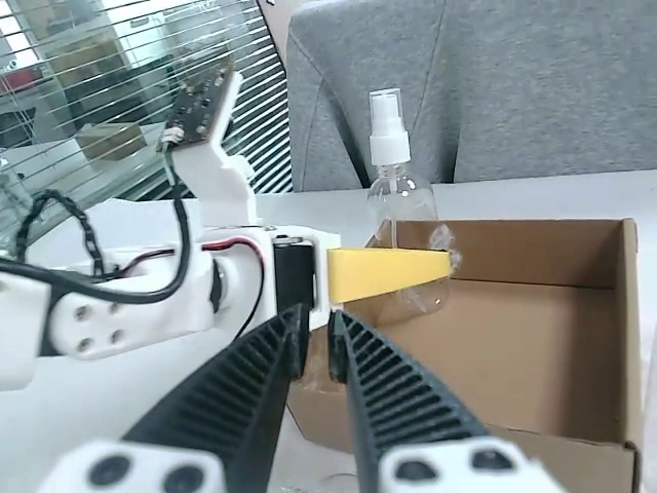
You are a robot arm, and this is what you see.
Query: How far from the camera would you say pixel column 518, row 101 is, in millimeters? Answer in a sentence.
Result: The z-distance from the camera to pixel column 518, row 101 is 395 millimeters.
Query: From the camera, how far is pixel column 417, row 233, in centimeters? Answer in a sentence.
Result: In this image, the depth of pixel column 417, row 233 is roughly 31.0 centimeters.
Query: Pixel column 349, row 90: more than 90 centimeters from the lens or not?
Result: nope
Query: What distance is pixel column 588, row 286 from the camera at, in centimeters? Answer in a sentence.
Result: The camera sees pixel column 588, row 286 at a depth of 30.7 centimeters.
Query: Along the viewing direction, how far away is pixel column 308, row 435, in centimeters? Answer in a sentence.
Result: The range from the camera to pixel column 308, row 435 is 26.1 centimeters.
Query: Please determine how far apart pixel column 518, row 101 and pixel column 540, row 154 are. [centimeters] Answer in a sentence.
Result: Pixel column 540, row 154 lies at a distance from pixel column 518, row 101 of about 5.5 centimeters.
